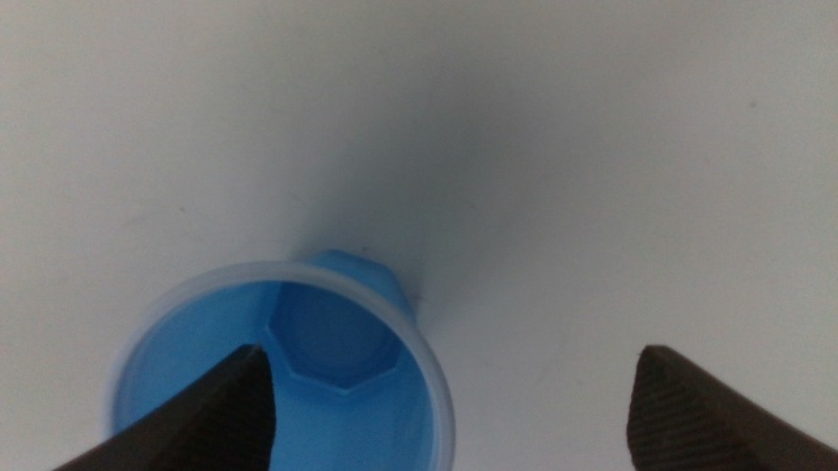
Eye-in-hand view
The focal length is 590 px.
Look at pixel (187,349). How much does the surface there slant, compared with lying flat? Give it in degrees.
roughly 88 deg

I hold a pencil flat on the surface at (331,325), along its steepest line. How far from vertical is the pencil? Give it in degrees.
roughly 90 deg

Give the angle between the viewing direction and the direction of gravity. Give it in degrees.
roughly 7 deg

